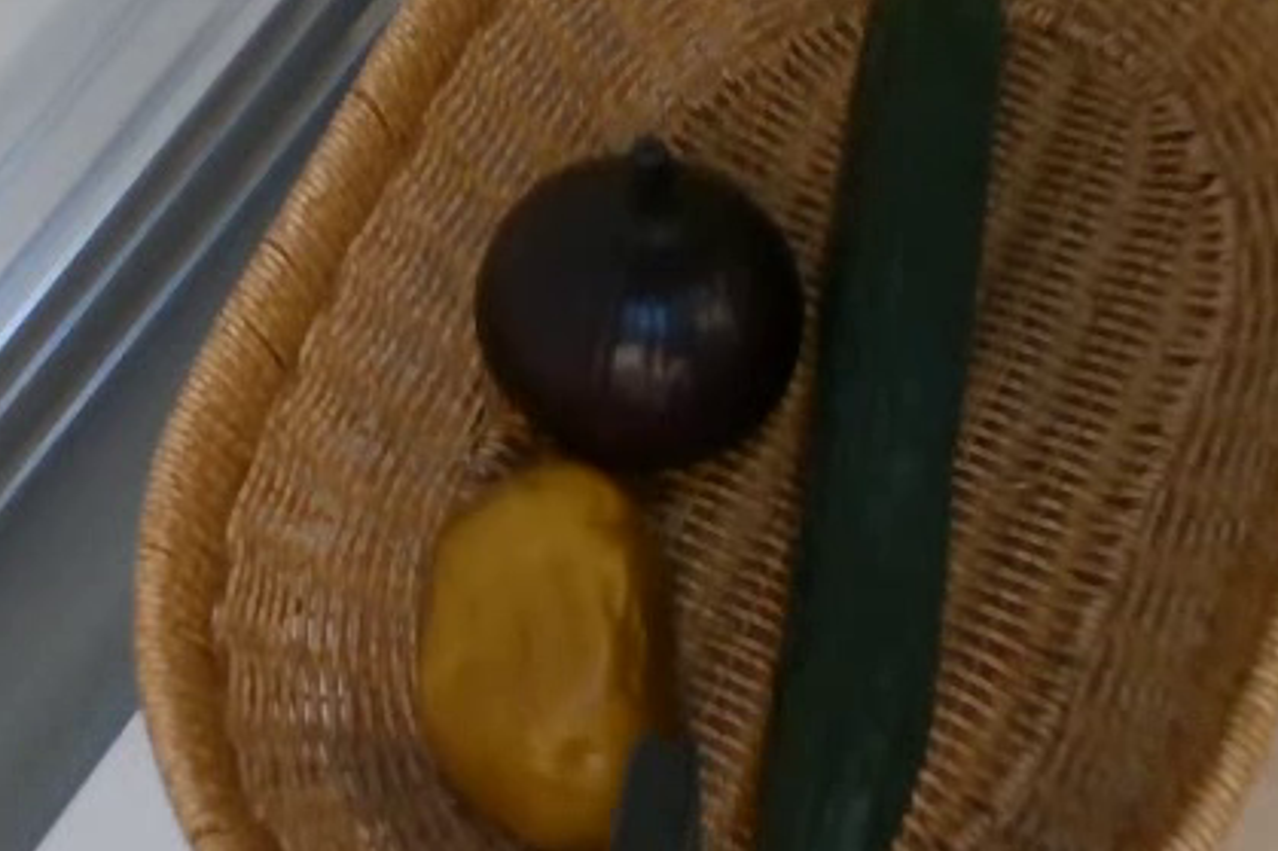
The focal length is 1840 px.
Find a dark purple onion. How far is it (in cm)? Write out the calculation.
Position in the image: (639, 285)
Endpoints: (526, 195), (757, 426)
Size in the image = √((757 − 526)² + (426 − 195)²) = 327 px
Actual size ≈ 8.0 cm
Depth = focal length × actual size / size in the image = 1840 × 8.0 / 327 = 45.0 cm
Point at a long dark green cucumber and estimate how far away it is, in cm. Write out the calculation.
Position in the image: (895, 337)
Endpoints: (809, 445), (949, 463)
Size in the image = √((949 − 809)² + (463 − 445)²) = 141 px
Actual size ≈ 3.3 cm
Depth = focal length × actual size / size in the image = 1840 × 3.3 / 141 = 43.1 cm
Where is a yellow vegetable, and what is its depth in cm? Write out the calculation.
Position in the image: (544, 657)
Endpoints: (422, 660), (666, 660)
Size in the image = 666 − 422 = 244 px
Actual size ≈ 5.7 cm
Depth = focal length × actual size / size in the image = 1840 × 5.7 / 244 = 43.0 cm
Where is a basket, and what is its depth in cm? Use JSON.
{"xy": [1233, 154], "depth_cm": 49.2}
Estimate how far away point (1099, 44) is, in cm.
51.3
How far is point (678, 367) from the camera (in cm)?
43.8
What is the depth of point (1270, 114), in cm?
48.8
